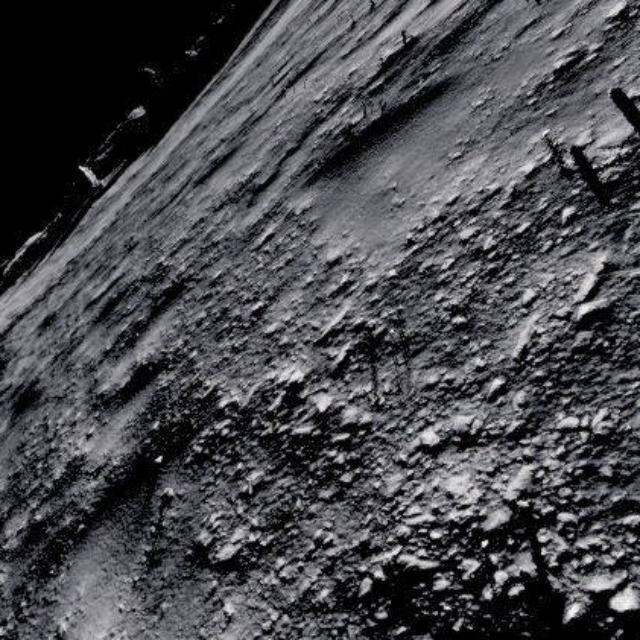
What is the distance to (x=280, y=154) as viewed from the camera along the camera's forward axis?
4.75 metres

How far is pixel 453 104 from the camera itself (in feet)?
8.72

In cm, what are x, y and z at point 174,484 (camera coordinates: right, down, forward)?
(-71, 81, 239)

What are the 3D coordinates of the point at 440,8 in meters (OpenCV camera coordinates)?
(0.97, -2.51, 3.94)

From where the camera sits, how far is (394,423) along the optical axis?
1.57 m

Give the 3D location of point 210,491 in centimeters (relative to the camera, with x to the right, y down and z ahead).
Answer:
(-47, 75, 212)

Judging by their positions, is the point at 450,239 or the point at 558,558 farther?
the point at 450,239

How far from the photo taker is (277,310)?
8.91 feet

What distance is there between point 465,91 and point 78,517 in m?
3.37

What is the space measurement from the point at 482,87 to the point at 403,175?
1.97ft

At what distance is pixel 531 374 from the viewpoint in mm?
1311

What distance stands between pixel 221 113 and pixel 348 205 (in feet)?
33.1

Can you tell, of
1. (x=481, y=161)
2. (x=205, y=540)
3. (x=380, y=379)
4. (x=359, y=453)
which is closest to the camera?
(x=359, y=453)

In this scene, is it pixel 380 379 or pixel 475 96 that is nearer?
pixel 380 379

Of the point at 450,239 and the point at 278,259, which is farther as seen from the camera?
the point at 278,259

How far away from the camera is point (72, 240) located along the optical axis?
29408 mm

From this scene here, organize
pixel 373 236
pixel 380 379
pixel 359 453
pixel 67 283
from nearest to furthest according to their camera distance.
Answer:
pixel 359 453
pixel 380 379
pixel 373 236
pixel 67 283

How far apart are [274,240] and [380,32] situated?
2.89 meters

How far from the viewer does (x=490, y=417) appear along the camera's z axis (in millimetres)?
1325

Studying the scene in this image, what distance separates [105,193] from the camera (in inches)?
1462

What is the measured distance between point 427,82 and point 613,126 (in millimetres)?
1716

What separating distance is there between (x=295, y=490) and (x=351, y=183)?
1978 millimetres

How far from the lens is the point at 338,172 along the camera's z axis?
131 inches
